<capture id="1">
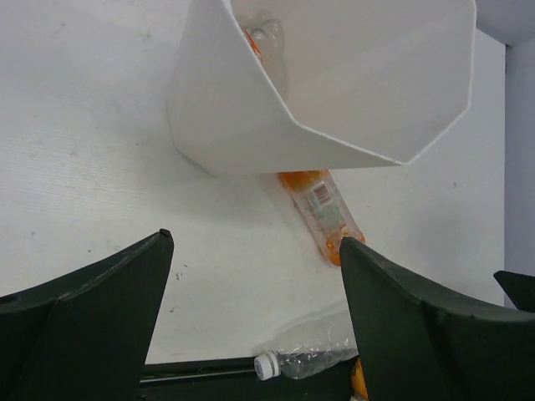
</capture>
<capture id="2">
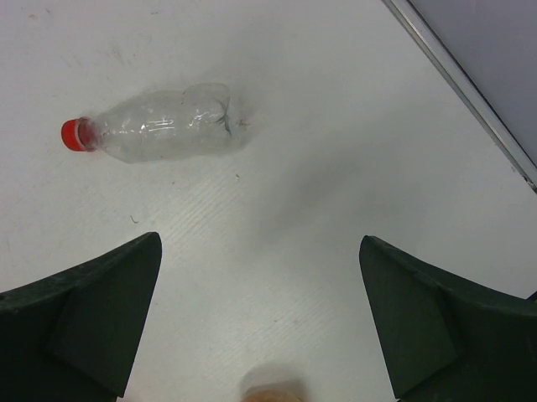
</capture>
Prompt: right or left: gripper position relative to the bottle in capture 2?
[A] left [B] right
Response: B

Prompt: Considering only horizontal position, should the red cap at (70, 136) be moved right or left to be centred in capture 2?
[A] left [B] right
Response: B

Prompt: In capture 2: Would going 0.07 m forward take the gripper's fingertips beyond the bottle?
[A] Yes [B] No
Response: B

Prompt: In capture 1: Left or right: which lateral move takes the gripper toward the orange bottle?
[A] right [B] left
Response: A

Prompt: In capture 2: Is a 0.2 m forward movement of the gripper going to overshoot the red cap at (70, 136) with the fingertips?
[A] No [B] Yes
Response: B

